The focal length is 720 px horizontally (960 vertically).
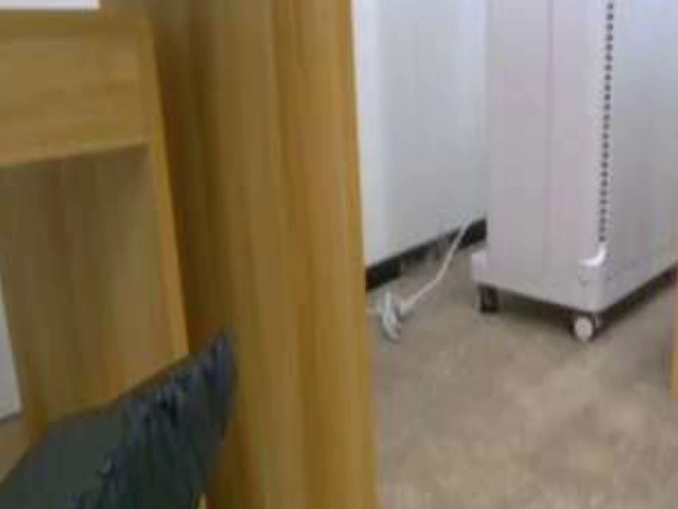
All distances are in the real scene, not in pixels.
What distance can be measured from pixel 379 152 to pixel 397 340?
1.302 feet

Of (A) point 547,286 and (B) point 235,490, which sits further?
(A) point 547,286

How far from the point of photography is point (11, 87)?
2.043 ft

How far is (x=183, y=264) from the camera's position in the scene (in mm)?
852

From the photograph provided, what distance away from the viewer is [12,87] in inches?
24.51

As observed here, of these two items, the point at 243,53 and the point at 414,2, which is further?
the point at 414,2

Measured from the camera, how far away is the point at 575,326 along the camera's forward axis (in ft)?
4.318

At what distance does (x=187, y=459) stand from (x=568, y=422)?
1027 millimetres

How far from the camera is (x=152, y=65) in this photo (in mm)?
697

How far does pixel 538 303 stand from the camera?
1.502 metres

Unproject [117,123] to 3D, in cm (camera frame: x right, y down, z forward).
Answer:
(-18.9, -8.3, 68.2)

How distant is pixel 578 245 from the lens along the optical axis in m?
1.278

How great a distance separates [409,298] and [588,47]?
58.2 centimetres

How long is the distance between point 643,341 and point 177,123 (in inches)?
35.22

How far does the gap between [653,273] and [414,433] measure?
0.672m

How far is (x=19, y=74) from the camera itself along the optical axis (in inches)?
24.63

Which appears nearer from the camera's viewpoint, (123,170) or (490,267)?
(123,170)

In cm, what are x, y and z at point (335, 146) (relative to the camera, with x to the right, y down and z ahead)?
(0.0, -7.1, 65.9)

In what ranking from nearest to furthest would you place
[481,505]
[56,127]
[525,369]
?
1. [56,127]
2. [481,505]
3. [525,369]

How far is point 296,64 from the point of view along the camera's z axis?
669mm

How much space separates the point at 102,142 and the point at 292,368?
235 mm

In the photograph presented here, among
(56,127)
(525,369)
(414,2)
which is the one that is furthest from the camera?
(414,2)

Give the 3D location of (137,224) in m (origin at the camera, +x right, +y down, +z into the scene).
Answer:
(-0.186, -0.018, 0.730)
